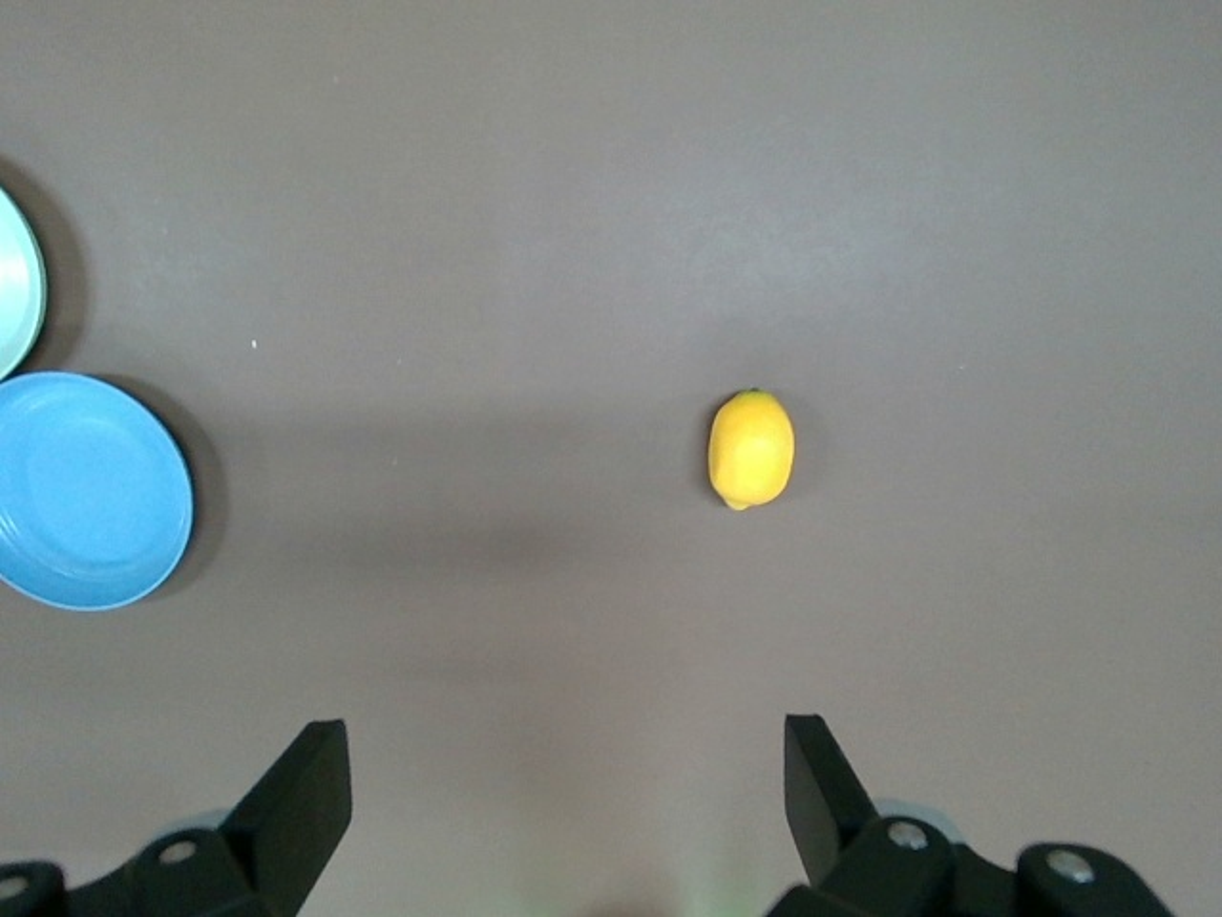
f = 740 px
### Please check if the lemon's width goes beyond 4 centimetres. Write 1 for yes and 0 for no.
1

### Guess how far the blue plate at (96,482) is from the lens. Roughly is fine. Say it as you would aloud.
sixty-one centimetres

### How far would I have to move to get from the blue plate at (96,482) to the lemon at (753,430) in a straight line? Roughly is fine. Say it as you would aloud.
fifty-four centimetres

